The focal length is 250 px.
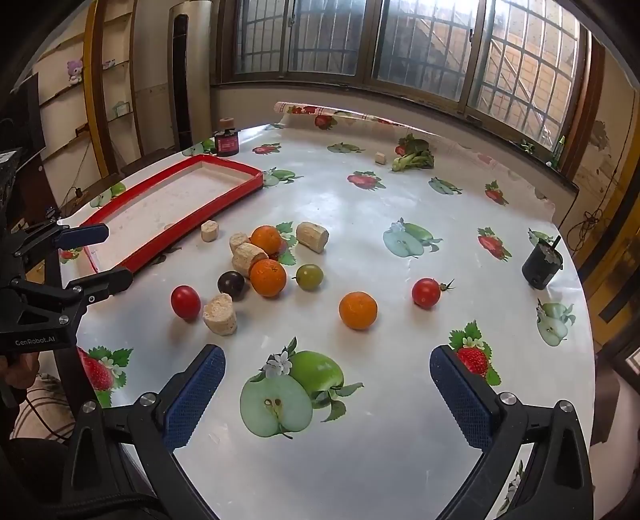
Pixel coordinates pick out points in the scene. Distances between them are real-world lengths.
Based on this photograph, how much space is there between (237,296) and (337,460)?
174mm

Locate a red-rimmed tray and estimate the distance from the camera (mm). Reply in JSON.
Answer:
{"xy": [223, 201], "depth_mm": 322}

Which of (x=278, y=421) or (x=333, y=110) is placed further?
(x=333, y=110)

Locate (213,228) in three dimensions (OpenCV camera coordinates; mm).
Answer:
(-143, -60, 286)

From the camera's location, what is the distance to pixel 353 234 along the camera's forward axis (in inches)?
12.84

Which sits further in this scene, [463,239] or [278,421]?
[463,239]

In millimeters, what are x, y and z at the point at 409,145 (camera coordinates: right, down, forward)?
(223, -351, 569)

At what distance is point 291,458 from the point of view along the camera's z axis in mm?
146

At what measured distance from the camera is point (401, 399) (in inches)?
7.27

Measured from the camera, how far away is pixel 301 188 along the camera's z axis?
39.7 centimetres

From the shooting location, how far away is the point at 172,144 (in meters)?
1.721

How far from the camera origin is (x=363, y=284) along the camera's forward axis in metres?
0.268

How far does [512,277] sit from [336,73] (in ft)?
5.596

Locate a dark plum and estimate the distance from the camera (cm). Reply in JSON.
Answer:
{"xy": [231, 284], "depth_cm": 22.5}

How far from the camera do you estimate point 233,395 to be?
173 millimetres

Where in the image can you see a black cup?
(542, 264)

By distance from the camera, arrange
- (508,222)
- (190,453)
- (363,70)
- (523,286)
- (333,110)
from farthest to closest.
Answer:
(363,70) → (333,110) → (508,222) → (523,286) → (190,453)

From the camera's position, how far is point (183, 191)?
37.1cm

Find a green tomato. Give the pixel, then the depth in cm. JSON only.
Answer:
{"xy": [310, 276], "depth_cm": 24.3}

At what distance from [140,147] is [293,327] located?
7.408ft

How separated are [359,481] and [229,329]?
0.167 m
